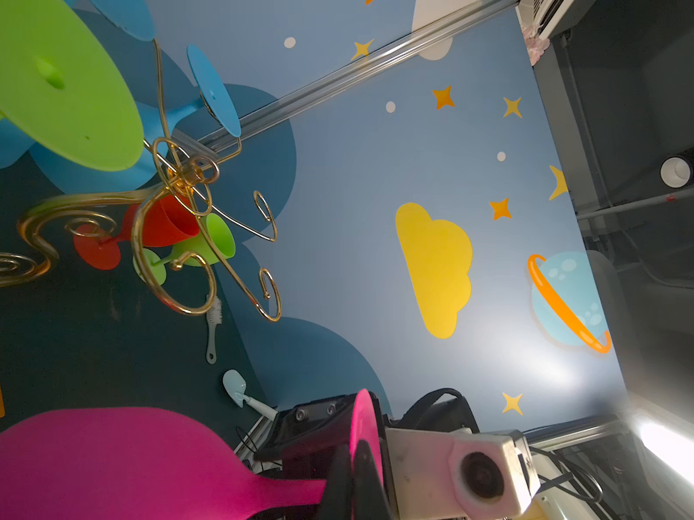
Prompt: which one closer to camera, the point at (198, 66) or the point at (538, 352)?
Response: The point at (198, 66)

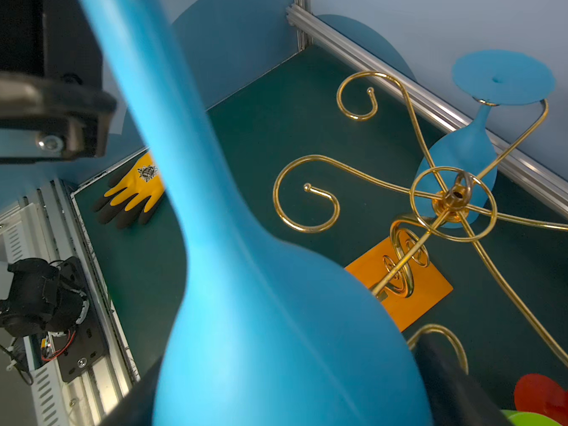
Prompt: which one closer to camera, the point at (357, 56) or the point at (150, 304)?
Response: The point at (150, 304)

